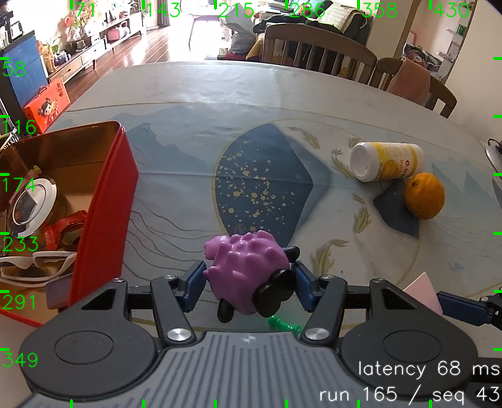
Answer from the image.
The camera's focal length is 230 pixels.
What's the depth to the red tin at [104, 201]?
14.5cm
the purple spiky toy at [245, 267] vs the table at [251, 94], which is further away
The table
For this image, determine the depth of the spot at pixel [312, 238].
20.3cm
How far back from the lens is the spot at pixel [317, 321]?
6.6cm
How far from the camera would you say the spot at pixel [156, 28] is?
319.1cm
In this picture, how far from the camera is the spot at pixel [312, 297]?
9.4cm
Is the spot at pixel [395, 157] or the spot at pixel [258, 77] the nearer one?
The spot at pixel [395, 157]
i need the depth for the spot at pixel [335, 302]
7.7cm
